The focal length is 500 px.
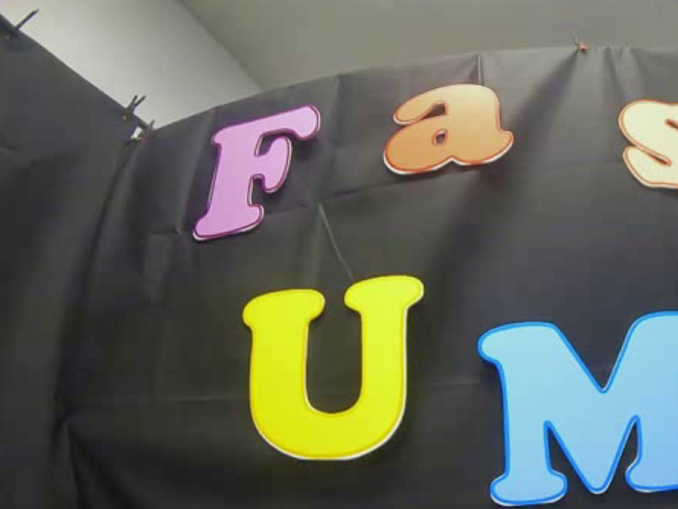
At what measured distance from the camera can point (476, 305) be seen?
28.59 inches

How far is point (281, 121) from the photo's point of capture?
1.035 metres

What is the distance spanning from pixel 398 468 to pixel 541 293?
1.231 feet

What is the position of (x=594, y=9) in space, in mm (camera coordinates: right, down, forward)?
(937, -1323, 1735)

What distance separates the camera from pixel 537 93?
870 millimetres

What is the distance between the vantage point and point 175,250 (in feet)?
3.151

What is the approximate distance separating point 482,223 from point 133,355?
0.692 meters

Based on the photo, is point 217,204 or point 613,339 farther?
point 217,204

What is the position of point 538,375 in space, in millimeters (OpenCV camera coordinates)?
(286, 197, 644)

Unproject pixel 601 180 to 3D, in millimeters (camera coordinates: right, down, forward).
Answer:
(424, -161, 741)

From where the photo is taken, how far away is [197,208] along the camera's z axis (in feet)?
3.246

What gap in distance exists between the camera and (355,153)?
94.3 centimetres

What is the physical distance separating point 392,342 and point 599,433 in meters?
0.351

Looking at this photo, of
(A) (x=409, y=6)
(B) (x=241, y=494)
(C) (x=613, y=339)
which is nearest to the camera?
(C) (x=613, y=339)

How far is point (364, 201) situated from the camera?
87.8 centimetres

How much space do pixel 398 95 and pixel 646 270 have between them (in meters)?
0.635

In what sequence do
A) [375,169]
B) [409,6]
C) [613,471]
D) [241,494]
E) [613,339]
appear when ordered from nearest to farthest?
[613,471] < [613,339] < [241,494] < [375,169] < [409,6]

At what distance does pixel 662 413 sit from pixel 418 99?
0.798 m

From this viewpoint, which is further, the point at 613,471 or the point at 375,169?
the point at 375,169

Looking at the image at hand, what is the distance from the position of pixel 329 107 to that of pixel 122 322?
2.060 ft

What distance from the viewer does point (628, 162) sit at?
739 mm

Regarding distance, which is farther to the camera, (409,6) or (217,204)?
(409,6)

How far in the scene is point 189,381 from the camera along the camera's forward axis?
82.6 cm
